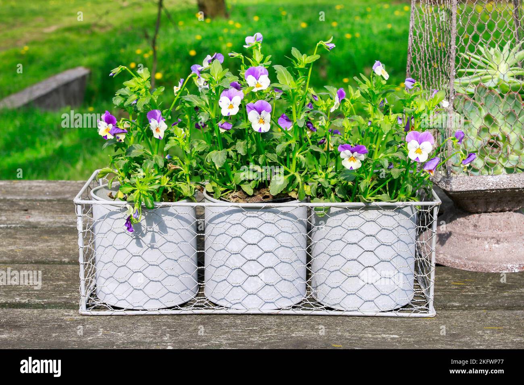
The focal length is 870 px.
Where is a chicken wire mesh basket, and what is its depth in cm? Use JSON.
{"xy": [257, 256], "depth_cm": 91.6}
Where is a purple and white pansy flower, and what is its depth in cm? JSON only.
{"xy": [259, 116], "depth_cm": 89.4}
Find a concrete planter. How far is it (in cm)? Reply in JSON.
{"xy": [144, 255], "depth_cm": 92.1}
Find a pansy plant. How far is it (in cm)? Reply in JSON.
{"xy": [257, 123], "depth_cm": 89.4}
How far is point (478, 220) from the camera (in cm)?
105.4
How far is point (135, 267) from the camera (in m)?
0.92
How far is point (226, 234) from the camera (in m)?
0.92
